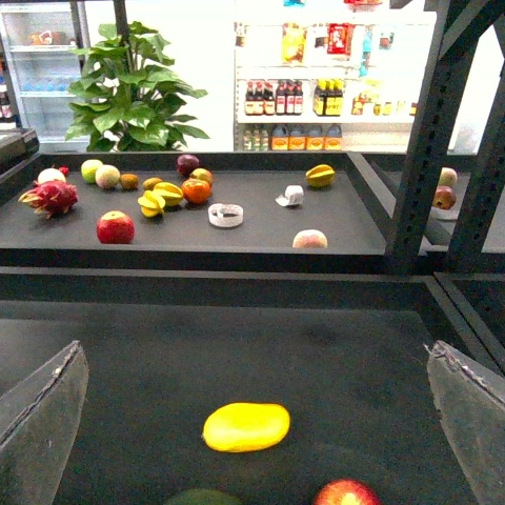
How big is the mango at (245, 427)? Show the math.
True span ≈ 11.6 cm
Edge pixels: (203, 427), (288, 427)
Span in the image = 288 - 203 = 85 px
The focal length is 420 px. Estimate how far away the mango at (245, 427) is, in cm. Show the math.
Depth = focal length × true span / span in the image = 420 × 11.6 / 85 = 57.3 cm
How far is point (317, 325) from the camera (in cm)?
78.4
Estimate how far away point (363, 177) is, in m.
1.279
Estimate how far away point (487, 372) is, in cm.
8.3
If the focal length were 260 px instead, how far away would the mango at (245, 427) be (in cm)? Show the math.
Depth = focal length × true span / span in the image = 260 × 11.6 / 85 = 35.5 cm
